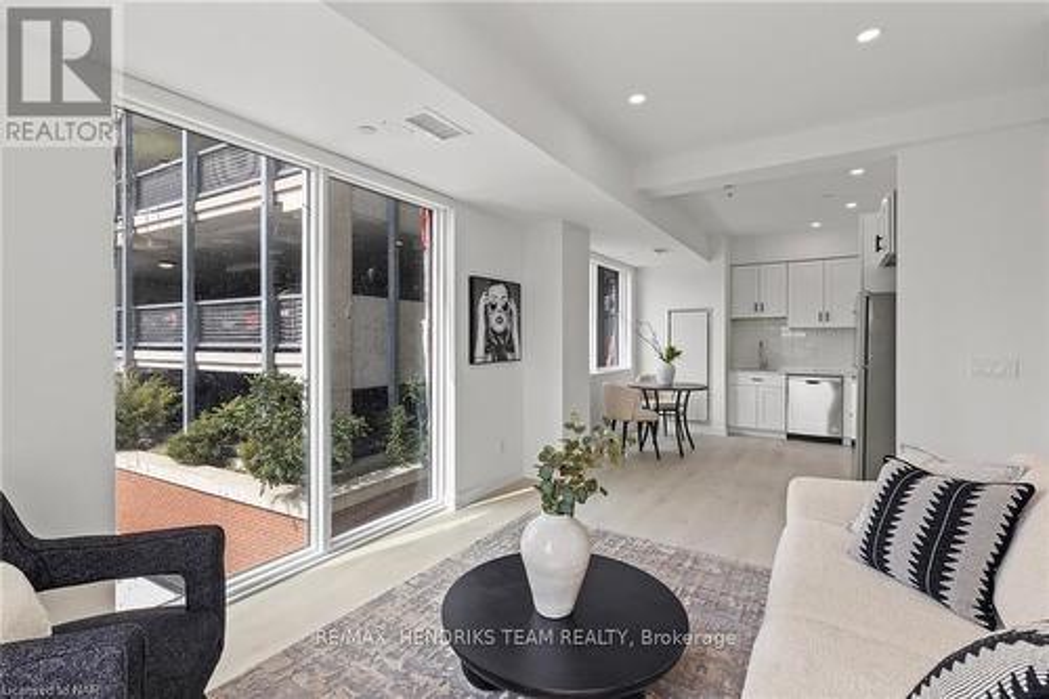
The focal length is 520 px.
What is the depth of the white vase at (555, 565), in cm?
171.1
